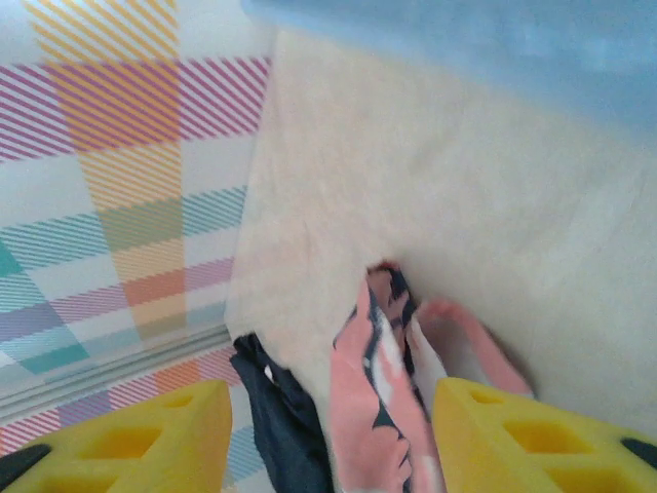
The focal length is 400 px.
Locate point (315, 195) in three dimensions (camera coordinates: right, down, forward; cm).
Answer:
(-0.7, -4.3, 33.1)

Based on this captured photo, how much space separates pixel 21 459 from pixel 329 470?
0.471 meters

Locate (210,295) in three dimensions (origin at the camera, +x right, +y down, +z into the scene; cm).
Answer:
(-20.3, 8.5, 72.5)

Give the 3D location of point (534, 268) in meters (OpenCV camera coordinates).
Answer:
(0.088, 0.009, 0.168)

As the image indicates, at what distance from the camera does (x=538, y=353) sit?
17.6 cm

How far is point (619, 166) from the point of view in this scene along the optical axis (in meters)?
0.131

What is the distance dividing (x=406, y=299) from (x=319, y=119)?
0.147 meters

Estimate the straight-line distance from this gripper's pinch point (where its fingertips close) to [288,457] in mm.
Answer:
508

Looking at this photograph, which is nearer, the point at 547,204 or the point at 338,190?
the point at 547,204

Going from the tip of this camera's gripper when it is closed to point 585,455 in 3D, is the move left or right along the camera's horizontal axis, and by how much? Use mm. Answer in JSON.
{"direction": "right", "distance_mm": 37}

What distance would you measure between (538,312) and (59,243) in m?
0.463

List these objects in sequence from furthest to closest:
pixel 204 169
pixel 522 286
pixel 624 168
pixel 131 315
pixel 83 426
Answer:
pixel 131 315 > pixel 204 169 > pixel 522 286 > pixel 624 168 > pixel 83 426

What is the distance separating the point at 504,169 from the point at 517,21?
0.183ft

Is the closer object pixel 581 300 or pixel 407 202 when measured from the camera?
pixel 581 300

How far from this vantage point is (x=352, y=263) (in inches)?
11.92

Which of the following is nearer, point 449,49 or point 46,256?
point 449,49

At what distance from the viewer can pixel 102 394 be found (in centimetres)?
79.3

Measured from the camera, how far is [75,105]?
306mm

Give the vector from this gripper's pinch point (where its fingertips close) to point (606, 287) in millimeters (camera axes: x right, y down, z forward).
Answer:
(100, -21, 51)

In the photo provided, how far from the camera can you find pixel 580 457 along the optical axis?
0.058 metres

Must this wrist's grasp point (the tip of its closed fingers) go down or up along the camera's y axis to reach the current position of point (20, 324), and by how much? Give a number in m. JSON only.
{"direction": "down", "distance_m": 0.069}

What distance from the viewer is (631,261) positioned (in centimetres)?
13.4

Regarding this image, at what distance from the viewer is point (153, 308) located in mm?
673

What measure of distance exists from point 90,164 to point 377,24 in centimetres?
28.3

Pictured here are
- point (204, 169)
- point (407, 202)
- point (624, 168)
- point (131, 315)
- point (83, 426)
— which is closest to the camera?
point (83, 426)

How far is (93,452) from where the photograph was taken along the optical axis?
6.5 centimetres

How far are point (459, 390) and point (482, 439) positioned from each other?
0.017m
